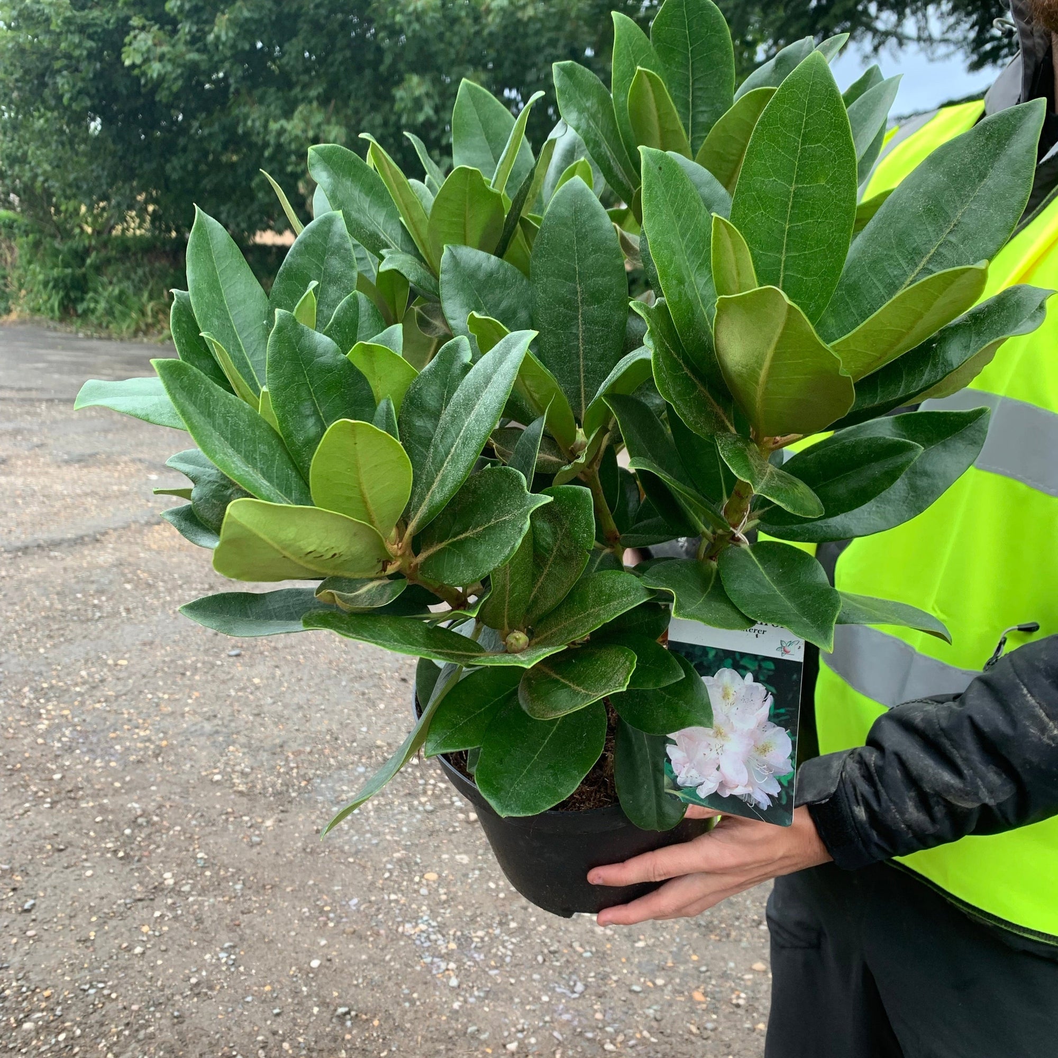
[request] Give me the range from the camera to the plant label tag.
[reply] Roughly 83.2 cm.
[request] Estimate how far from the lens the green leaf at (799, 187) is.
[reply] 69.1 cm from the camera.
[request] From the image, estimate how long the green leaf at (799, 187) really is.
[reply] About 14.1 cm, I think.
[request] In the real world, how wide is the plant label tag?
[reply] I'd say 8.5 cm.
[request] How far does the plant label tag at (739, 721) sit from the green leaf at (799, 187)?
[reply] Looks like 34.5 cm.
[request] Looking at the green leaf at (799, 187), how wide is it?
[reply] Close to 6.4 cm.
[request] I'd like the real length of the plant label tag, please.
[reply] It measures roughly 12.2 cm.
[request] depth from camera for the black plastic plant pot
[reply] 99.8 cm or so.
